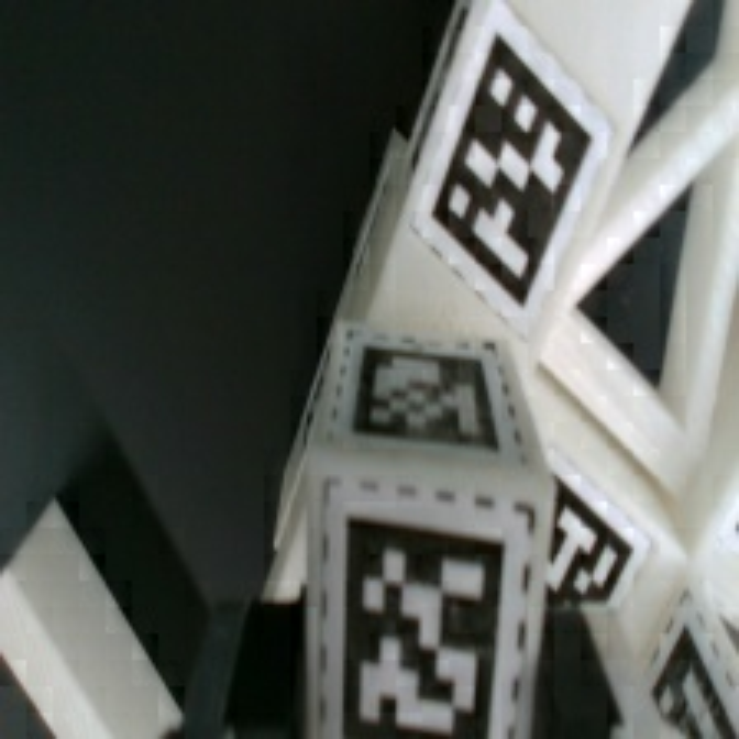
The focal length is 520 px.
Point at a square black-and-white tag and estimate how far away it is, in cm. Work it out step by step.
Location: (513, 156)
Edges: (430, 136), (585, 194)
Apparent size = √((585 − 430)² + (194 − 136)²) = 165 px
True size ≈ 2.7 cm
Distance from the camera = focal length × true size / apparent size = 520 × 2.7 / 165 = 8.5 cm
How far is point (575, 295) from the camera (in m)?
0.098
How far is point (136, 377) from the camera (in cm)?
21.3
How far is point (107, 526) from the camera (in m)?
0.228
